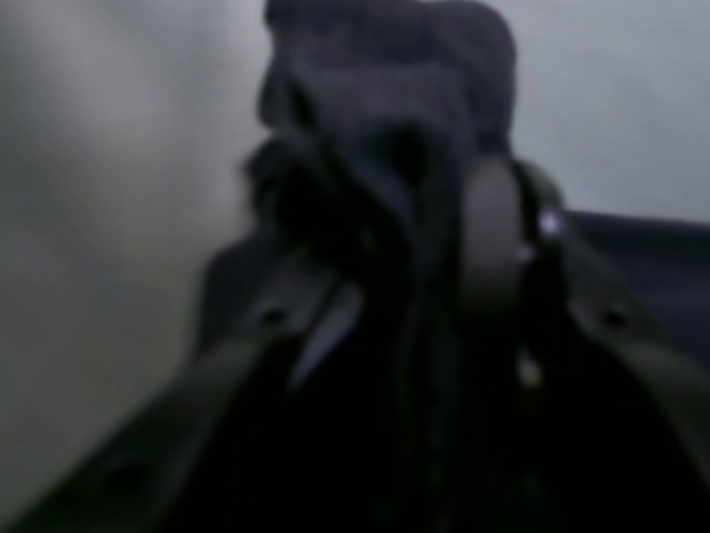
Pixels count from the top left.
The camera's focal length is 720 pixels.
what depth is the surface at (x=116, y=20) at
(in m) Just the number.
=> 0.25
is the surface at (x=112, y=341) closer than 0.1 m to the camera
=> no
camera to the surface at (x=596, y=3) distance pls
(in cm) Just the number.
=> 25
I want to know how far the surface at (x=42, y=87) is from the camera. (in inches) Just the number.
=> 10
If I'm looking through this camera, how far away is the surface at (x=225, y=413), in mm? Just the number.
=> 75
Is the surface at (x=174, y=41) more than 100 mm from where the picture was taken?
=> yes
